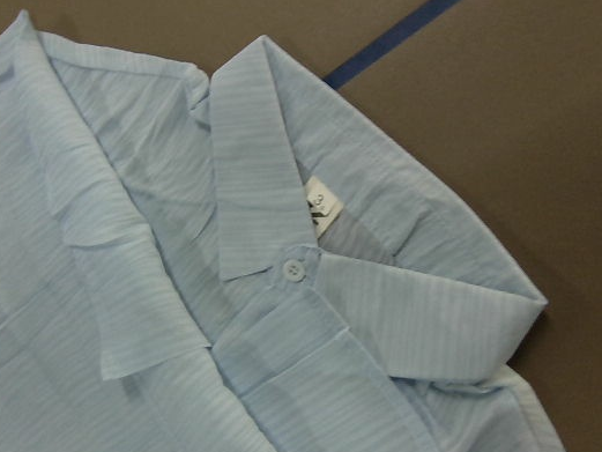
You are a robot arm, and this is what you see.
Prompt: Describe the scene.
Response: A light blue, finely striped collared shirt lies on a brown surface, with its collar buttoned by a small pale button. A white tag with dark print shows inside the neck, and more light blue striped fabric with a collar-like fold lies at the left. A dark blue stripe crosses the surface near the top.

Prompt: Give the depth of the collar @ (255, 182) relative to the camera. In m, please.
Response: 0.291

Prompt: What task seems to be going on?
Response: It looks like shirts or similar garments are being handled, perhaps for folding or sorting.

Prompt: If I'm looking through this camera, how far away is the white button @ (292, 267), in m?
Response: 0.277

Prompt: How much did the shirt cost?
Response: Can't tell from the photo.

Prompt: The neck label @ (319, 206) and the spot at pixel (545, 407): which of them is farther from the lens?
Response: neck label @ (319, 206)

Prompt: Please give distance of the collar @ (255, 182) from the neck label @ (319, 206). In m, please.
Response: 0.038

